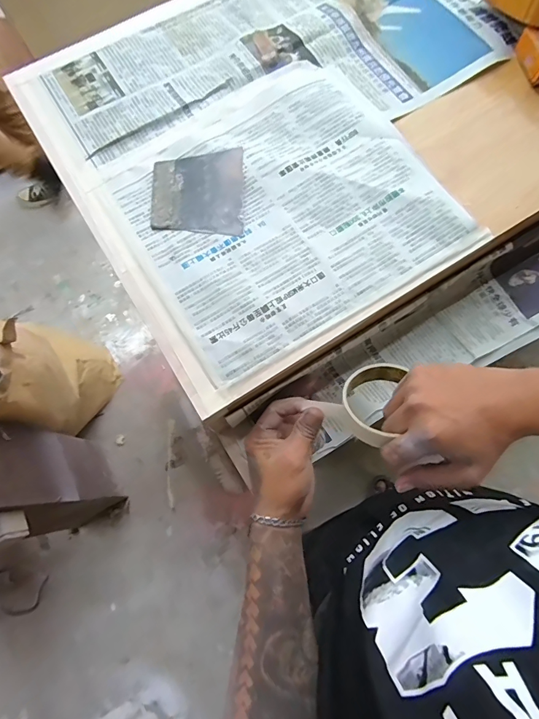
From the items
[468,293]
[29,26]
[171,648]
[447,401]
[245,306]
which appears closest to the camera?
[447,401]

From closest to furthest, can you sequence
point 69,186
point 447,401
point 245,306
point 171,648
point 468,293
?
point 447,401, point 245,306, point 69,186, point 468,293, point 171,648

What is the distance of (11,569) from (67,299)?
2.921 feet

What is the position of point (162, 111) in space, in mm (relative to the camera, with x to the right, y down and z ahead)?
(-127, -296, 470)

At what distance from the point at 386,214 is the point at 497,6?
0.326m

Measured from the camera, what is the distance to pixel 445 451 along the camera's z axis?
316mm

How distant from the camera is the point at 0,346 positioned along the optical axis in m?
0.722

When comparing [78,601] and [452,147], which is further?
[78,601]

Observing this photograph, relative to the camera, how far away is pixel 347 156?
0.442 meters

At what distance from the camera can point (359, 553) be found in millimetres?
395

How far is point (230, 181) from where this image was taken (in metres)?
0.438

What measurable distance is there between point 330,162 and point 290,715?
1.709ft

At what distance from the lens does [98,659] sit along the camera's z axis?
1162 mm

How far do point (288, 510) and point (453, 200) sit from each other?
0.361m

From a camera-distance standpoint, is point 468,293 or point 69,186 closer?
point 69,186

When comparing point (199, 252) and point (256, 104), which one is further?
point (256, 104)

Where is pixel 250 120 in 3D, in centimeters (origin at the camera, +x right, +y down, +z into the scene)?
(-2.2, -27.8, 45.9)

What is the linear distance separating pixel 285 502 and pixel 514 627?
0.633 ft

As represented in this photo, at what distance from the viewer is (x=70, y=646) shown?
1174 millimetres

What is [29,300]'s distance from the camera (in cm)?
162.9

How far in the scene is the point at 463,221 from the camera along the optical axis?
411 millimetres

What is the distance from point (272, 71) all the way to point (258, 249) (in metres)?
0.244

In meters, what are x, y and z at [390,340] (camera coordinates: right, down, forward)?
(0.149, -0.023, 0.488)
